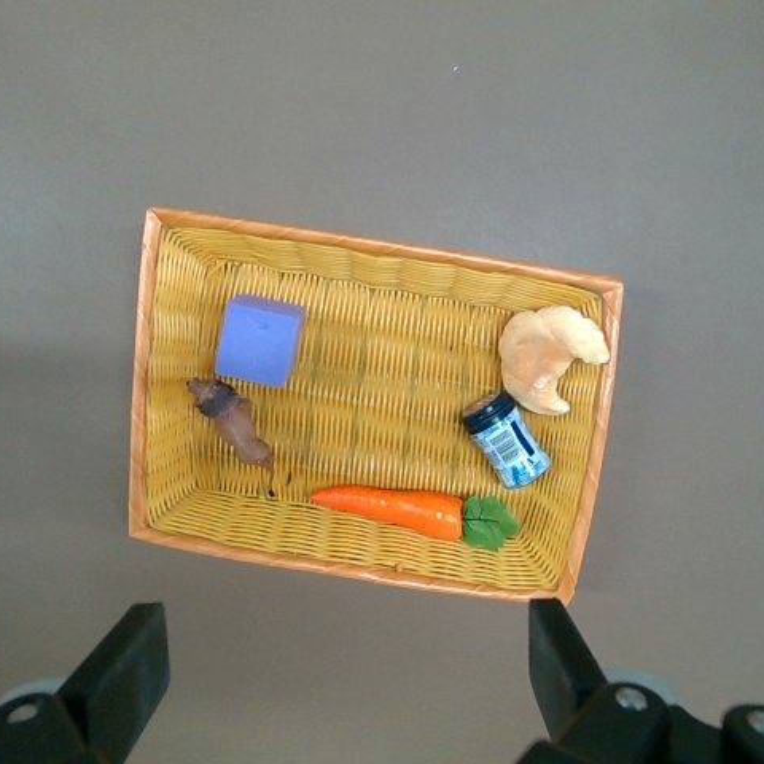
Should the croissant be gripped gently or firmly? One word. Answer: Gently
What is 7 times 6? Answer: Seven times six is 42.
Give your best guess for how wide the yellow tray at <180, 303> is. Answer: 396 millimeters.
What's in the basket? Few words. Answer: Block, animal figure, carrot, jar, croissant
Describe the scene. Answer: A rectangular yellow woven basket with an orange-brown rim sits on a plain grey surface. Inside are a blue-purple block, a small brown animal figure, a carrot, a small blue jar with a dark lid, and a croissant-shaped item. Two black gripper fingers show at the bottom of the view.
